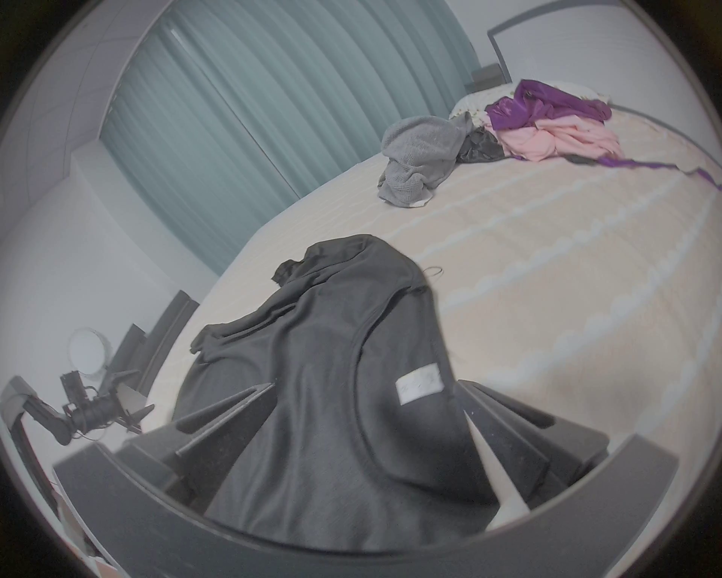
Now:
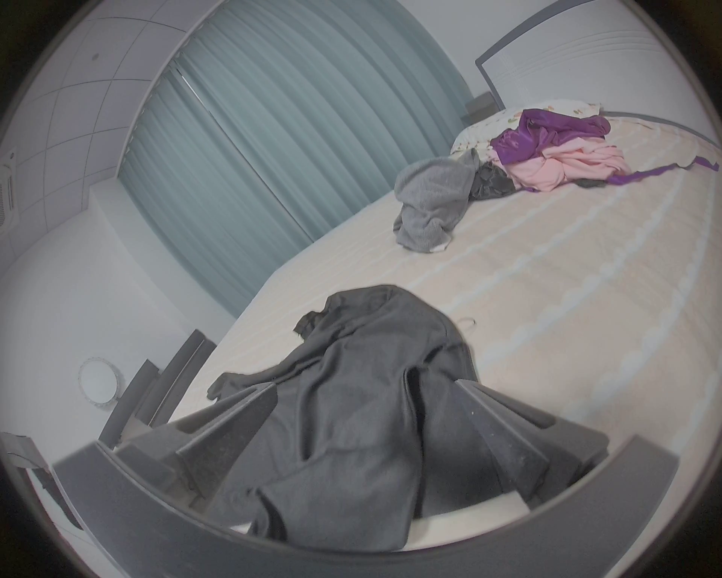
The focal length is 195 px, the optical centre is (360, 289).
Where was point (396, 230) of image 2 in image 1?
[380, 186]
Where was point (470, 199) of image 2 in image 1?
[458, 161]
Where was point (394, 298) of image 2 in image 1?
[369, 247]
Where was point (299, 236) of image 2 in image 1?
[288, 196]
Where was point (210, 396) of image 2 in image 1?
[193, 350]
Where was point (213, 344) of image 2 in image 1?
[197, 303]
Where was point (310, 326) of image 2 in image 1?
[287, 273]
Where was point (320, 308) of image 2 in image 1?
[300, 258]
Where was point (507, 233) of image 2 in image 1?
[488, 193]
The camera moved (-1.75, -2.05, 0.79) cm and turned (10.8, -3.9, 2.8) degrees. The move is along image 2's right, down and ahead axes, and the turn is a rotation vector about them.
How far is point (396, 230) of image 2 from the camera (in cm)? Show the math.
Same point in image 1: (380, 186)
Lens distortion: small
Corrected for the turn = (380, 186) rotated by (-10.8, 3.9, -2.8) degrees = (388, 228)
Disparity in x = 388 - 396 = -8 px, too small to triangulate
Estimated depth ~ 45.5 cm
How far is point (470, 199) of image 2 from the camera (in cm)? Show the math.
Same point in image 1: (458, 161)
Lens distortion: too large to triangulate
Estimated depth ~ 36.0 cm
